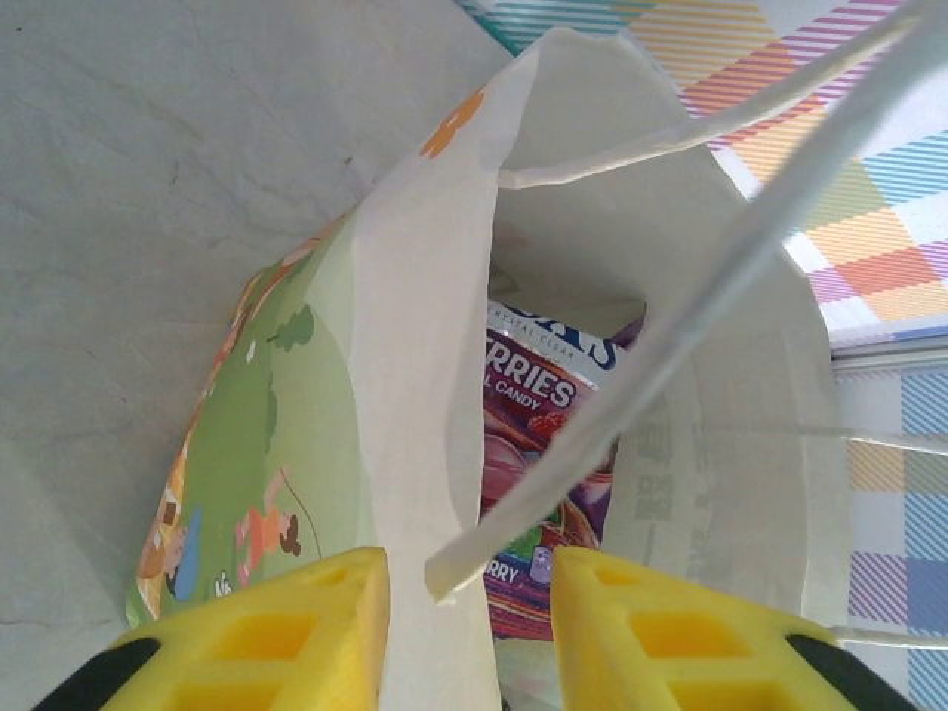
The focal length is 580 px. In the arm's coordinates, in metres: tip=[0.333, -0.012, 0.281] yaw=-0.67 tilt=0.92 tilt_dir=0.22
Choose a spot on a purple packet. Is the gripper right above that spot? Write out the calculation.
Purple packet: at (526, 430)
Spot straight below the gripper: (452, 574)
Error right in the image ≈ 0.108 m
Error up in the image ≈ 0.036 m
Image right, in the arm's axes = (cos(yaw), sin(yaw)) = (cos(-0.67), sin(-0.67)) = (0.784, -0.621)
Image up, in the arm's axes = (-sin(yaw), cos(yaw)) = (0.621, 0.784)
Move = error right × image right + error up × image up = 0.108 × (0.784, -0.621) + 0.036 × (0.621, 0.784) = (0.107, -0.039) m
Goal = tip + move = (0.333, -0.012) + (0.107, -0.039) = (0.440, -0.051) m
Distance to move = √(0.107² + (-0.039)²) = 0.114 m
Lined up (within 0.02 m)? 0.114 ≥ 0.02, so no
